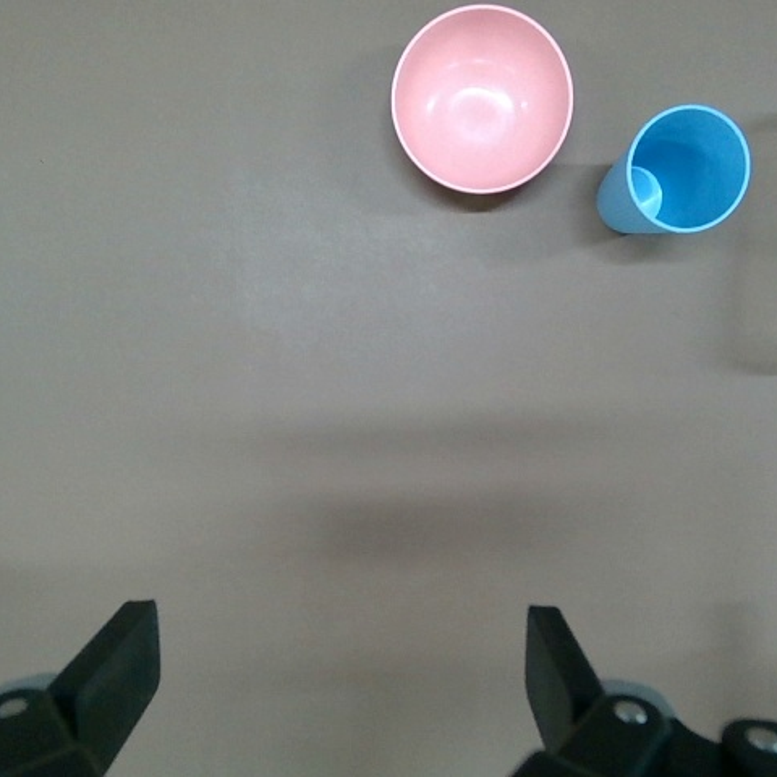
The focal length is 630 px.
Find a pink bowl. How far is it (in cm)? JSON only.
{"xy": [484, 80], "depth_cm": 49.3}
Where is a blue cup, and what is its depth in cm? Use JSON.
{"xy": [679, 182], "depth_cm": 48.7}
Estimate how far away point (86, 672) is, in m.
0.118
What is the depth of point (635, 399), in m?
0.540
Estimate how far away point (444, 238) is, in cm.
52.5
